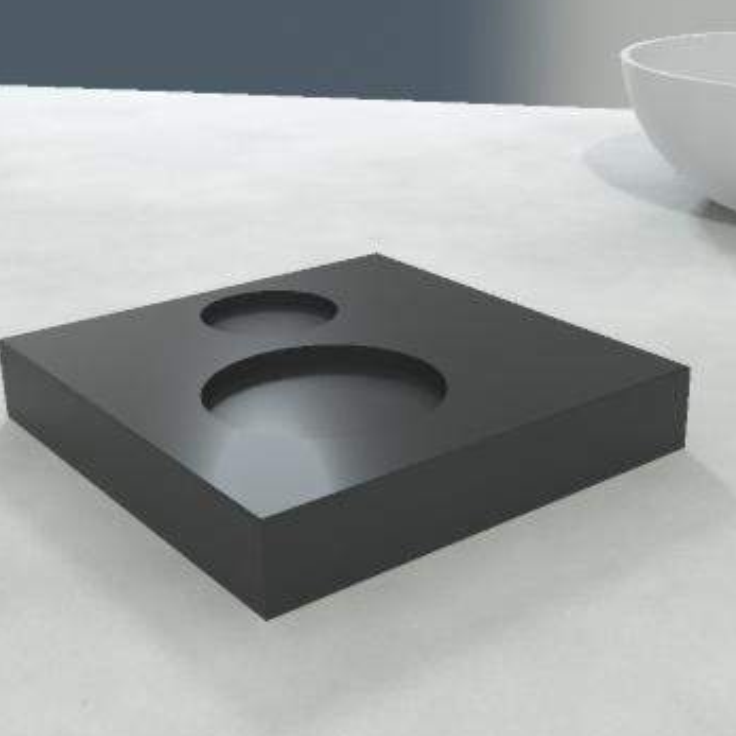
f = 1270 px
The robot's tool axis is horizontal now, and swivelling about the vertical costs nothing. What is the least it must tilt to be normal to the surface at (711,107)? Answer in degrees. 13
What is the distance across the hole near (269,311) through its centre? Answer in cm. 3
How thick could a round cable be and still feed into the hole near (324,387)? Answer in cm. 5
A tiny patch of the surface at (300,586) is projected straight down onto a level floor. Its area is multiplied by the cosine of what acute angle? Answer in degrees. 90
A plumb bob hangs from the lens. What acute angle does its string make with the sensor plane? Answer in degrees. 22
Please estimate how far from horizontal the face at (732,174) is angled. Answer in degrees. 52
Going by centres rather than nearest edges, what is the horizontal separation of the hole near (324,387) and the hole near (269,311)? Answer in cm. 5
